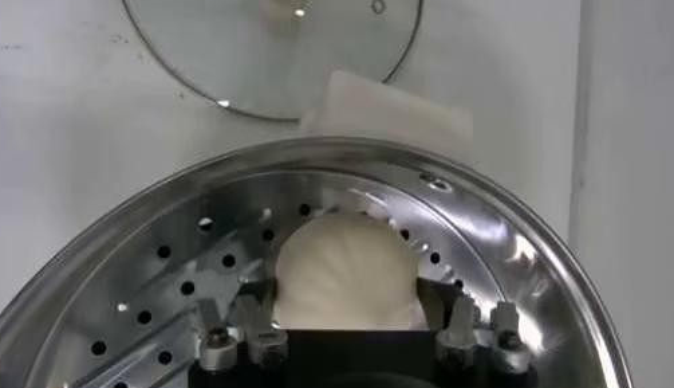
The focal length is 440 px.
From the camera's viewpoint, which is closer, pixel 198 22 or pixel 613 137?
pixel 198 22

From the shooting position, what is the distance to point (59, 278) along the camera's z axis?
167mm

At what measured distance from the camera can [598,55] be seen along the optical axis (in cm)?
49.2

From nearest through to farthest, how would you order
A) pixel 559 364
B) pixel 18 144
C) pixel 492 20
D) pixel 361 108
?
pixel 361 108 → pixel 559 364 → pixel 18 144 → pixel 492 20

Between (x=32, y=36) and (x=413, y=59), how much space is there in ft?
1.09

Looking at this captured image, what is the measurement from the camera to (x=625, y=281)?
48.9 cm

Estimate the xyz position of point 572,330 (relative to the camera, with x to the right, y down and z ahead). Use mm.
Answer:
(122, 71, 230)

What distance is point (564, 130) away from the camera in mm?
486

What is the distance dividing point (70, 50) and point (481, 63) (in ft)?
1.27

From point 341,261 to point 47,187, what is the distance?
263 mm

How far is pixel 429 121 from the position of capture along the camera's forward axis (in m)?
0.21

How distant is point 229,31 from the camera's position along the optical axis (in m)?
0.38

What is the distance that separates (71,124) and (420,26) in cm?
33.1

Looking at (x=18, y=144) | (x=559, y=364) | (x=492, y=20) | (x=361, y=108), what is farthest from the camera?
(x=492, y=20)

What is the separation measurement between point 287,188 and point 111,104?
8.78 inches

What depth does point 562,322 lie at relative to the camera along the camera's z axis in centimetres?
24.7

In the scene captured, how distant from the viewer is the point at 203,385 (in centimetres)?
13.6

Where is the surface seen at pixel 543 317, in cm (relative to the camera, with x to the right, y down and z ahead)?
(11.8, 7.0, 25.4)

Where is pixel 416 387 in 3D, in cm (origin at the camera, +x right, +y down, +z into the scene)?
(2.4, 5.9, 13.6)

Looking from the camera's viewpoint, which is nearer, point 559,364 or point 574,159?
point 559,364

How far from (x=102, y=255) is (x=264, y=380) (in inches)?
3.50

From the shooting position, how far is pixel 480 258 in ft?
0.82

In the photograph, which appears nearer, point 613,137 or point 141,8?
point 141,8
